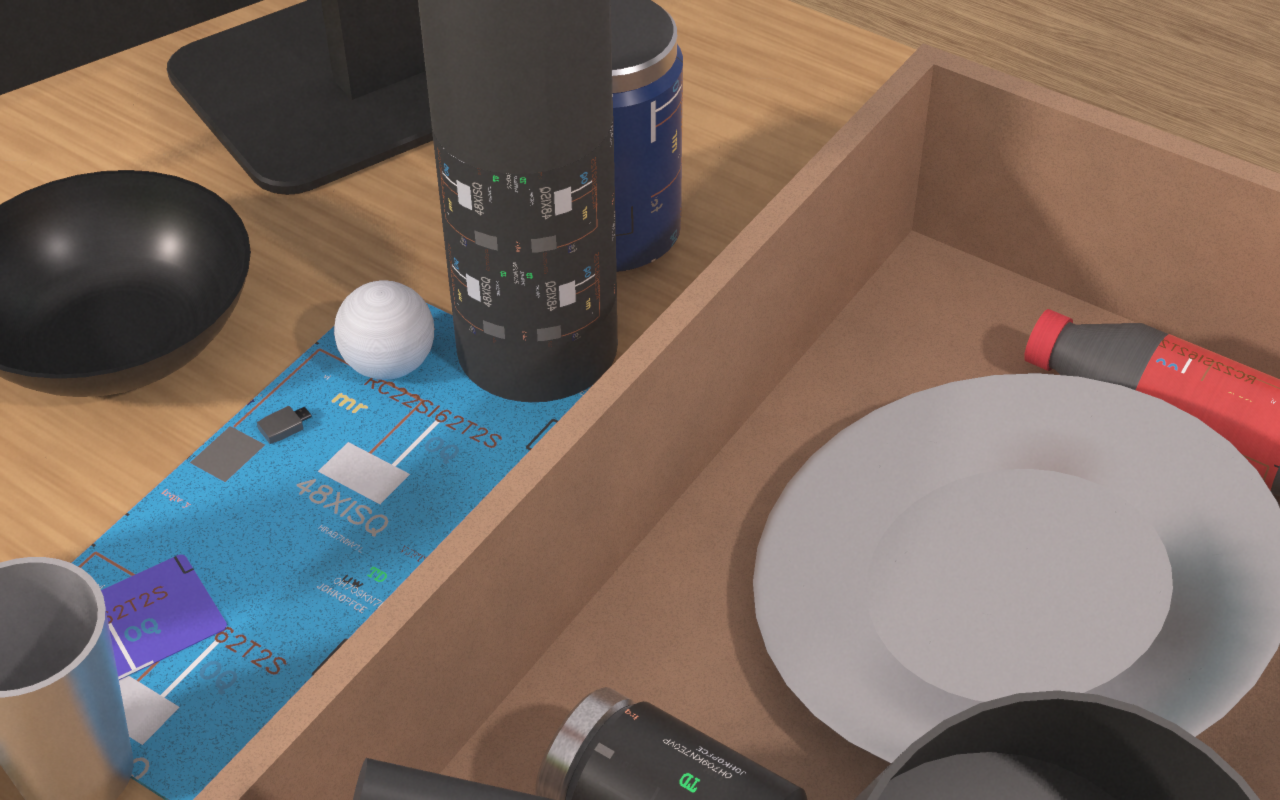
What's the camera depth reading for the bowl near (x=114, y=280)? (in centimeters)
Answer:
103.9 centimetres
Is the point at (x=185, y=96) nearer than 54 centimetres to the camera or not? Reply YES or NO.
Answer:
NO
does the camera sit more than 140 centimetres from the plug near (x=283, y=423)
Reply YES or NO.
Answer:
NO
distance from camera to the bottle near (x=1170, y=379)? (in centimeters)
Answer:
91.5 centimetres
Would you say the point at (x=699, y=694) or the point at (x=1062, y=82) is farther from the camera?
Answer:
the point at (x=1062, y=82)
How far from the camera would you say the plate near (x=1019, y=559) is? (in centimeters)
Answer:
86.2 centimetres
